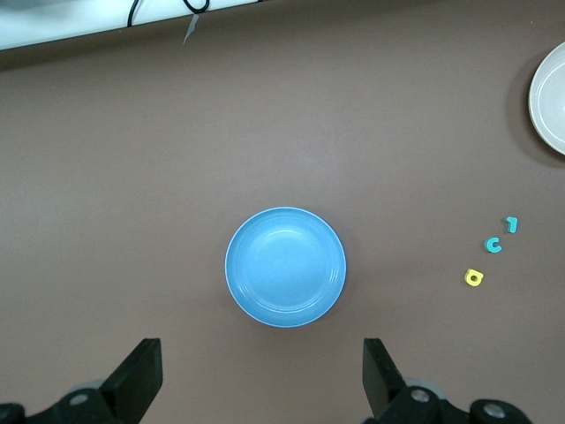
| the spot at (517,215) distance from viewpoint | 22 in |
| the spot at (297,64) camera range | 23 in |
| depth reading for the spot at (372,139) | 22 in |
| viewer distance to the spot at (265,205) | 23 in |
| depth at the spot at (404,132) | 22 in |
